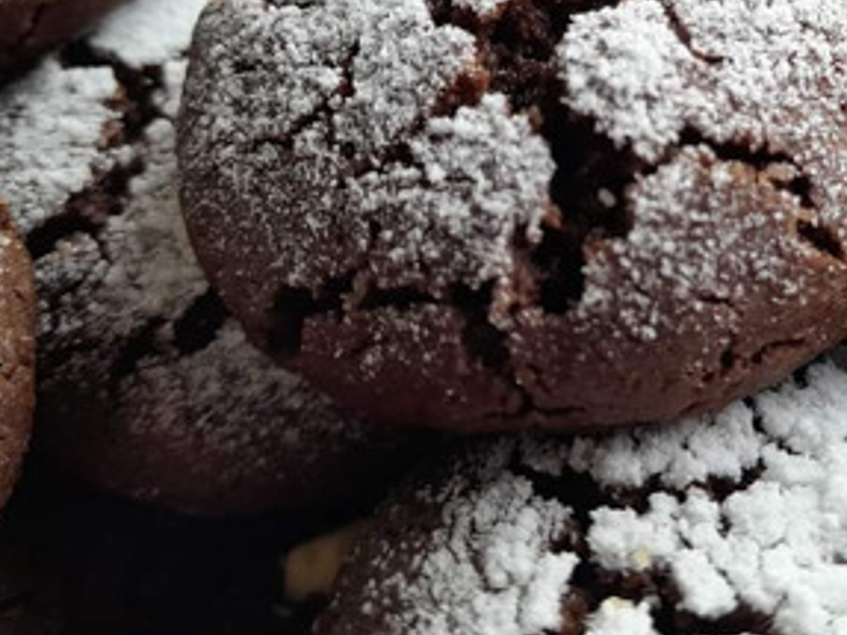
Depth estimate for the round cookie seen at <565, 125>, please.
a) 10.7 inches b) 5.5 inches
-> b
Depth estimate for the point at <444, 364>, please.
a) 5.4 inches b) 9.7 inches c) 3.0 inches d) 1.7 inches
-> a
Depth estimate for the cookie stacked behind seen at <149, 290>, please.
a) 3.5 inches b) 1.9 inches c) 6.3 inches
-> c
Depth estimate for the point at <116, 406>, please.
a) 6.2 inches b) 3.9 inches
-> a
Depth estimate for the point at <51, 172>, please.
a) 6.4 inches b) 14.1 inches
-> a
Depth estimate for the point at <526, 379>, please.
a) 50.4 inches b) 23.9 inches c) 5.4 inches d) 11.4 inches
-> c
